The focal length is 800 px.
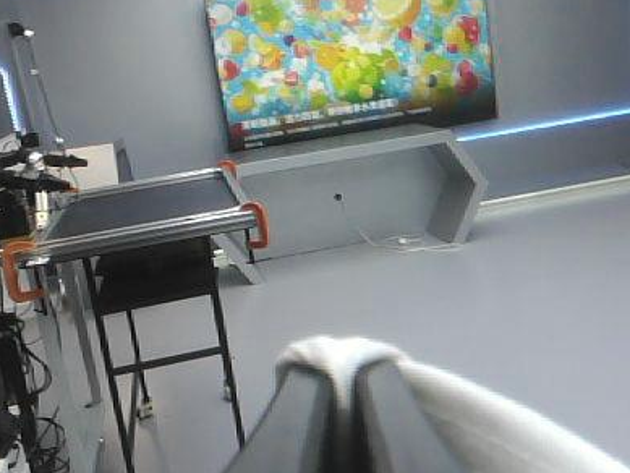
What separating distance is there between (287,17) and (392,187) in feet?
3.274

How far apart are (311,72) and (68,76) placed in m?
1.139

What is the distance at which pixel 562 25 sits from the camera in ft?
13.608

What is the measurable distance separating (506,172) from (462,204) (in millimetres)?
488

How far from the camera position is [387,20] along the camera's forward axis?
3826mm

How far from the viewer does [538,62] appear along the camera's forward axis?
4144mm

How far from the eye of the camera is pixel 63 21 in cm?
373.7

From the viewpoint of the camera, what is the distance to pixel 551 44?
13.607 feet

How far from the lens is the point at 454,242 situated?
4024mm

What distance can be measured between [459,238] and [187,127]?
4.749 ft

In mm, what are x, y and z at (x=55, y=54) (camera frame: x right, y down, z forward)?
(-1207, -853, 3764)

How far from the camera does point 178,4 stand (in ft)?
12.265

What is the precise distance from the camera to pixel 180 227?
6.666 feet

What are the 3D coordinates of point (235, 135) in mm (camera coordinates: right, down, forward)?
(-379, -486, 3824)

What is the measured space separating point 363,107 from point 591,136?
1.372 meters

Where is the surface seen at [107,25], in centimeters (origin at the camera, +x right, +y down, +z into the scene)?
(-96.4, -98.7, 374.1)

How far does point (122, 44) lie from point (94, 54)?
13.6 cm

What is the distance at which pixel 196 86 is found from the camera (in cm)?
381.7
